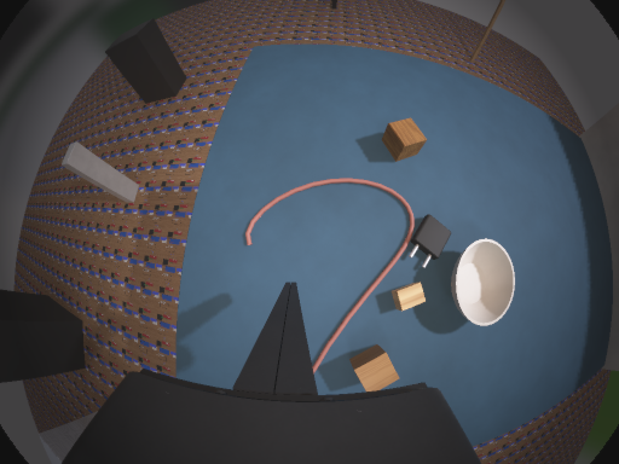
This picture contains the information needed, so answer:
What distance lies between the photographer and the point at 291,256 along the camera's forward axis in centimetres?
24.0

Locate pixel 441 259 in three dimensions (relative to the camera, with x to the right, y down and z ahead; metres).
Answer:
(0.154, 0.032, 0.232)

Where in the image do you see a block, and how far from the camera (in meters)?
(374, 369), 0.177 meters

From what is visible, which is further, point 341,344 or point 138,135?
point 138,135

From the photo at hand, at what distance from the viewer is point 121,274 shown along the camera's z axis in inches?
45.64

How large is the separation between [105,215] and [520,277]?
2.187 metres

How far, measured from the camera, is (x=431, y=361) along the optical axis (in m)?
0.204

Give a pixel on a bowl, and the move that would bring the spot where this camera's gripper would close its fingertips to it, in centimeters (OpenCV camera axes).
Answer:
(482, 282), offset (22.7, 2.0, 5.4)

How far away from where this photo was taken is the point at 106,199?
130.9 cm

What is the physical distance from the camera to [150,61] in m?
1.081

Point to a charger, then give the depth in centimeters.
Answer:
(429,238), 22.4 centimeters

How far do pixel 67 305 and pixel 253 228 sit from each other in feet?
7.752

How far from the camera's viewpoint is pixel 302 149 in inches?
10.68

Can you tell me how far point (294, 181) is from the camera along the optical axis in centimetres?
26.0

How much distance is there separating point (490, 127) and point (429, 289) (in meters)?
0.312

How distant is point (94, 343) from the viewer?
1.033m

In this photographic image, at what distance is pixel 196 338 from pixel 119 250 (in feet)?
5.119

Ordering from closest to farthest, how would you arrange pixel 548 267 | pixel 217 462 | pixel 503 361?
pixel 217 462 → pixel 503 361 → pixel 548 267

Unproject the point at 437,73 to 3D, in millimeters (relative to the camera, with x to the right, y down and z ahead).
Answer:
(245, -305, 311)

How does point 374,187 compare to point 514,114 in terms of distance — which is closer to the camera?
point 374,187
